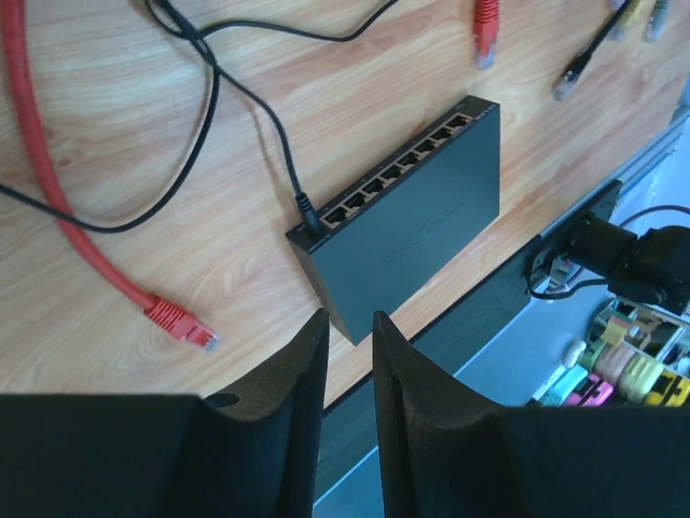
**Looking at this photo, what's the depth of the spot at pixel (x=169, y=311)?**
20.0 cm.

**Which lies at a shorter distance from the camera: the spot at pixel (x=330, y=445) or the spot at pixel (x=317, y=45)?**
The spot at pixel (x=317, y=45).

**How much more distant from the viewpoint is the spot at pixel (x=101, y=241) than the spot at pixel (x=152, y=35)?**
2.3 cm.

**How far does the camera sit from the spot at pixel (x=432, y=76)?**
25.1 cm.

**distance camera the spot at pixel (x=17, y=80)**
13.1 cm.

